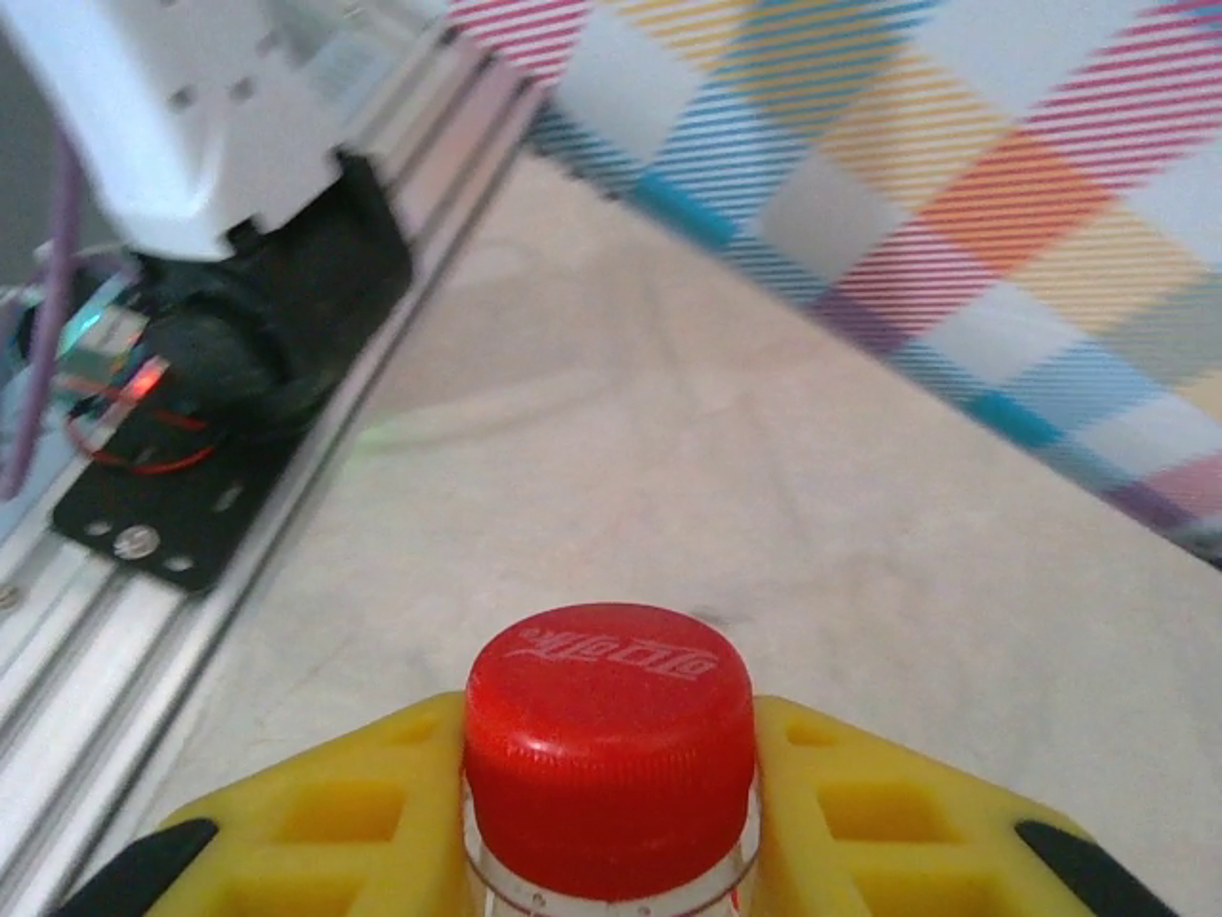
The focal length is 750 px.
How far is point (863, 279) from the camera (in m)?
0.59
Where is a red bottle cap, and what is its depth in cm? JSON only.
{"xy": [608, 763], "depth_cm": 6.6}
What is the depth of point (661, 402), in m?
0.47
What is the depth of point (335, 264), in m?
0.26
